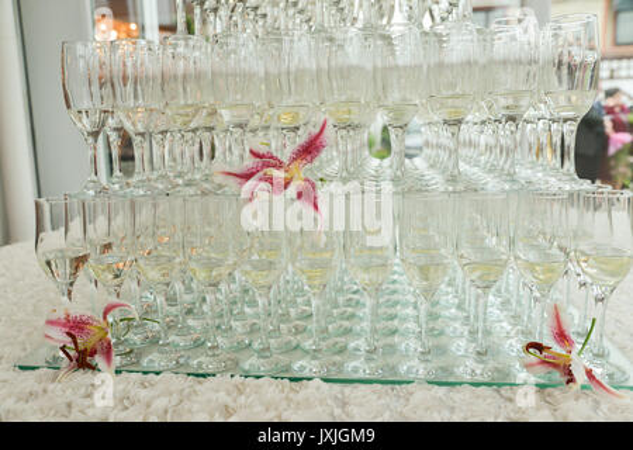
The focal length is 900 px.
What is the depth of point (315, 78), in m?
0.984
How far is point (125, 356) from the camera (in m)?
1.018
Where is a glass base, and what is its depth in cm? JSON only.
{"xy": [481, 370], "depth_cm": 94.7}
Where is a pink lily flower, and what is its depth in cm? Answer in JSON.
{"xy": [283, 170], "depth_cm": 97.6}
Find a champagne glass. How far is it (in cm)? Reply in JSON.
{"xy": [481, 266], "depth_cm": 94.5}
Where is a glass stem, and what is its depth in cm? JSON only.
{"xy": [211, 321], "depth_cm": 101.5}
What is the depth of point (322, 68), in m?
0.977
